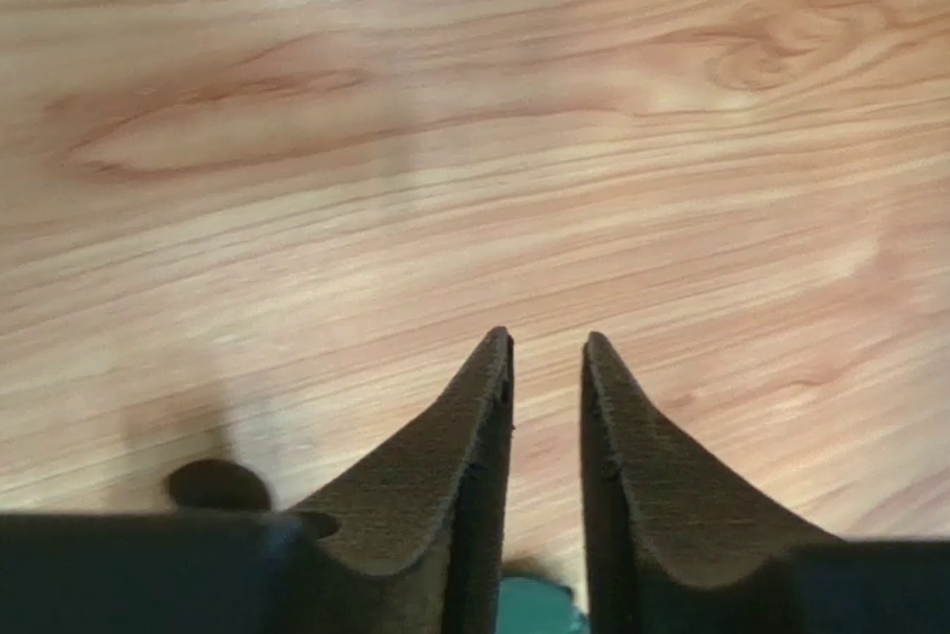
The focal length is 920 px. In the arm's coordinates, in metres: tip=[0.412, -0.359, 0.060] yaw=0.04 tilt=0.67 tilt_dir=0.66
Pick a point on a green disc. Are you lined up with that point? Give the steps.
Green disc: at (536, 630)
Going straight down, the gripper lands at: (427, 239)
Offset right in the image ≈ 0.024 m
Offset up in the image ≈ -0.128 m
Image right, in the arm's axes = (cos(yaw), sin(yaw)) = (cos(0.04), sin(0.04)) = (0.999, 0.040)
Image up, in the arm's axes = (-sin(yaw), cos(yaw)) = (-0.040, 0.999)
Move = offset right × image right + offset up × image up = 0.024 × (0.999, 0.040) + (-0.128) × (-0.040, 0.999) = (0.029, -0.127) m
New position = tip + move = (0.412, -0.359) + (0.029, -0.127) = (0.441, -0.486) m
Distance to move = √(0.029² + (-0.127)²) = 0.130 m
Lined up (within 0.02 m)? 0.130 ≥ 0.02, so no
